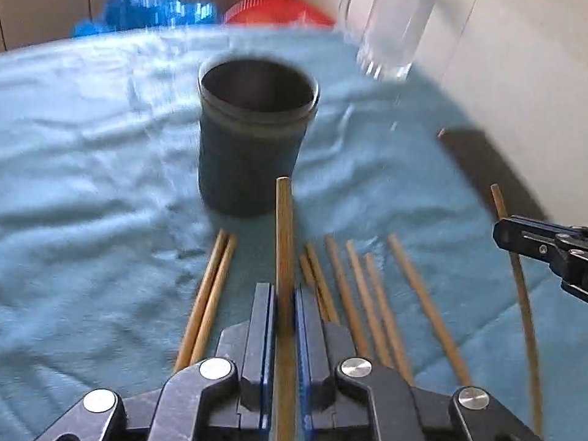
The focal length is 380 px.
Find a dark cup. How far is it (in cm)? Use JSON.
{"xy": [252, 156], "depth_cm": 24.8}
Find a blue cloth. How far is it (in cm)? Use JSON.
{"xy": [48, 231], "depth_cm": 25.3}
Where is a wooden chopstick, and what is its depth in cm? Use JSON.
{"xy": [409, 270], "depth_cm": 29.2}
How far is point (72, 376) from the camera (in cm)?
19.0
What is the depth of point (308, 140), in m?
0.38
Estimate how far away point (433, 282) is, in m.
0.29
